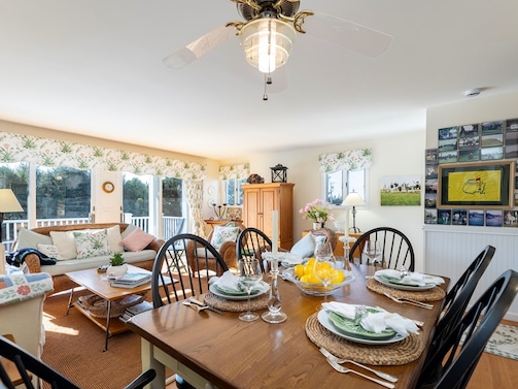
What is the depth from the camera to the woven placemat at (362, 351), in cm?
83.6
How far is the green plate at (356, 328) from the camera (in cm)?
89.1
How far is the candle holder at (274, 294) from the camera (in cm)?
106.8
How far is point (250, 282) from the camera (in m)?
1.25
